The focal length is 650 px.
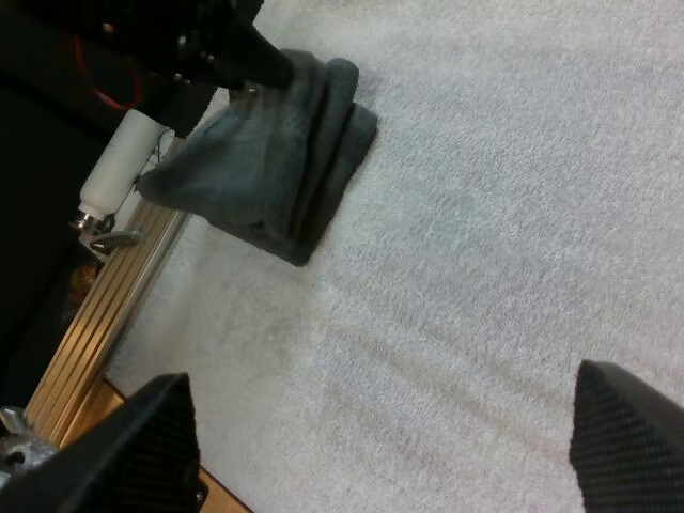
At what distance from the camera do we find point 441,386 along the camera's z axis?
44.1 centimetres

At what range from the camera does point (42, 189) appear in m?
1.228

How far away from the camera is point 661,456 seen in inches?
3.33

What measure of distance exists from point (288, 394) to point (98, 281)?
0.304 meters

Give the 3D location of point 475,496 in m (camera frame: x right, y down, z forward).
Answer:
(0.077, 0.140, 0.400)

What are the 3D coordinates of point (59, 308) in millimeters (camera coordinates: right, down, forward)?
(-575, 82, 1300)

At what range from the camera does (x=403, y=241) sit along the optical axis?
20.03 inches

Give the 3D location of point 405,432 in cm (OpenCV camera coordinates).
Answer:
(3.8, 11.3, 44.4)

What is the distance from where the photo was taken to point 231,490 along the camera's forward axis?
0.511 meters

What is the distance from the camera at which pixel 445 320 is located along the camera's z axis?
460 millimetres

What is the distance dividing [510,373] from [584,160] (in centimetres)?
15.4

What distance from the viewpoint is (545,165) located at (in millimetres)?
462

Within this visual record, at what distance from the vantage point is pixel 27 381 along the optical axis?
132.5 cm

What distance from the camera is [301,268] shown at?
0.560 m

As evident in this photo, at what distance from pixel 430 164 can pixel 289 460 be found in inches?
10.07

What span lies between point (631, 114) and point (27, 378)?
126.4 centimetres

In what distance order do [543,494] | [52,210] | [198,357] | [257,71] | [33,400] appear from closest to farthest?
[543,494]
[257,71]
[198,357]
[33,400]
[52,210]

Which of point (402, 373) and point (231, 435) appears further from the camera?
point (231, 435)

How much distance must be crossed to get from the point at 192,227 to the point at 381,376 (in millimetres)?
296

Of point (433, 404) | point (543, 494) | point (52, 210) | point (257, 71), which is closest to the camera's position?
point (543, 494)

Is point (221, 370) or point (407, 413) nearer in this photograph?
point (407, 413)

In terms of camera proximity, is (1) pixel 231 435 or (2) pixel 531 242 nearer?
(2) pixel 531 242

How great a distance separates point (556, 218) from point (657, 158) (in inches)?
2.80
